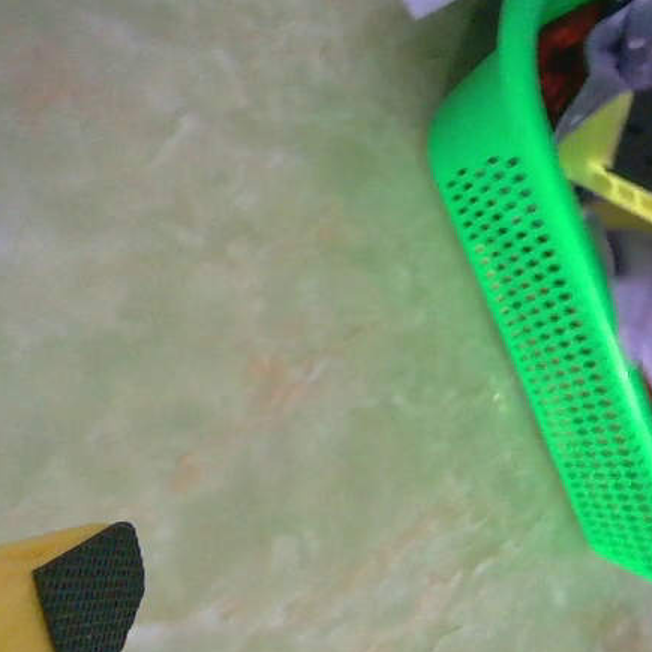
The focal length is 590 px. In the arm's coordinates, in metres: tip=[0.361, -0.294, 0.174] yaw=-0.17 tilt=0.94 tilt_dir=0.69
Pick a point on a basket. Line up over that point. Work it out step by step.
Basket: at (552, 321)
Spot straight below the gripper: (134, 463)
Error right in the picture: about 0.160 m
Error up in the picture: about 0.063 m
Picture right, in the arm's axes = (cos(yaw), sin(yaw)) = (cos(-0.17), sin(-0.17)) = (0.986, -0.169)
Picture up, in the arm's axes = (-sin(yaw), cos(yaw)) = (0.169, 0.986)
Move = error right * picture right + error up * picture up = 0.160 * (0.986, -0.169) + 0.063 * (0.169, 0.986) = (0.168, 0.035) m
New position = tip + move = (0.361, -0.294) + (0.168, 0.035) = (0.529, -0.259) m
Length of the move = sqrt(0.168^2 + 0.035^2) = 0.172 m
Already lined up (within 0.02 m)? 0.172 >= 0.02, so no
